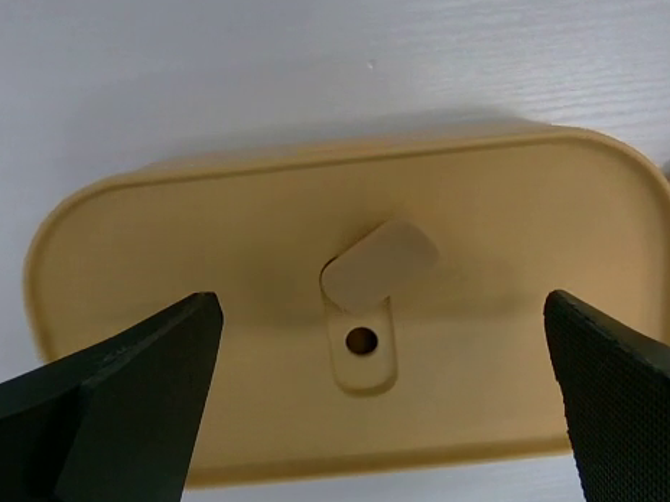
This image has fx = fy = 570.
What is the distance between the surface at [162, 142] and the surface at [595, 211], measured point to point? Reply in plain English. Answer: The distance separating the surface at [162, 142] and the surface at [595, 211] is roughly 14.5 centimeters.
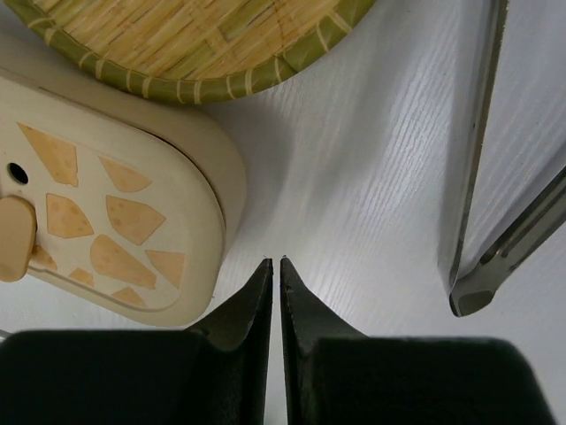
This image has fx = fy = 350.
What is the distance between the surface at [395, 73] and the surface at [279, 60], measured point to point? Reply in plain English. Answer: The distance separating the surface at [395, 73] and the surface at [279, 60] is roughly 4.9 centimeters.
